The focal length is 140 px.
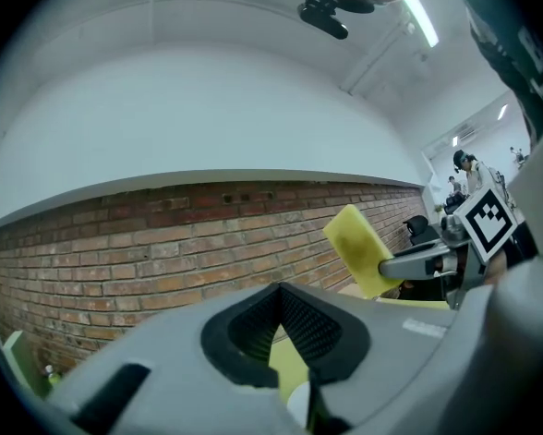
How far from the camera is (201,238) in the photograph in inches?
19.14

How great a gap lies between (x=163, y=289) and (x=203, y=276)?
153 millimetres

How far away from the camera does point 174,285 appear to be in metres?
0.405

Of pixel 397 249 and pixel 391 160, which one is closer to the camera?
pixel 397 249

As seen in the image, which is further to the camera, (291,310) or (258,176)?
(258,176)

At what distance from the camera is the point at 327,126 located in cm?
76.7

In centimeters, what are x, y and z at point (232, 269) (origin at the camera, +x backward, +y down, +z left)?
(-49.3, 19.3, 14.7)

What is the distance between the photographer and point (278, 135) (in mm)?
578

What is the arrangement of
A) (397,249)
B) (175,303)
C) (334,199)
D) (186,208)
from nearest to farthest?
(175,303)
(186,208)
(334,199)
(397,249)

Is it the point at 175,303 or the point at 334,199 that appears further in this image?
the point at 334,199

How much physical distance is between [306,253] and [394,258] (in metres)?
0.477

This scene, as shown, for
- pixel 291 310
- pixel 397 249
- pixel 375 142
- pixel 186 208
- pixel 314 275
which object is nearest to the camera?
pixel 291 310

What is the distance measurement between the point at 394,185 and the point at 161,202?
193.7cm

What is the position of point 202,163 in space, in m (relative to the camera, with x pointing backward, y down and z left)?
(-0.421, -0.181, 0.230)

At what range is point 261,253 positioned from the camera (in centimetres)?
55.0

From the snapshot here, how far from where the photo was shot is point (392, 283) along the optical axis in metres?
0.151

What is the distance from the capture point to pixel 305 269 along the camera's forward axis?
0.596 metres

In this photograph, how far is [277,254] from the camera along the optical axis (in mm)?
572

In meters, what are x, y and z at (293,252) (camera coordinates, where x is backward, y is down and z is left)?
(-0.600, 0.156, -0.096)

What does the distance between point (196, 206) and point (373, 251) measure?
0.567 m

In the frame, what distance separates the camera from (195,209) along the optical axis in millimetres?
507

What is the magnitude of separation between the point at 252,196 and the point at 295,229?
246 millimetres

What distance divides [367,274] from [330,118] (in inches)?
41.42
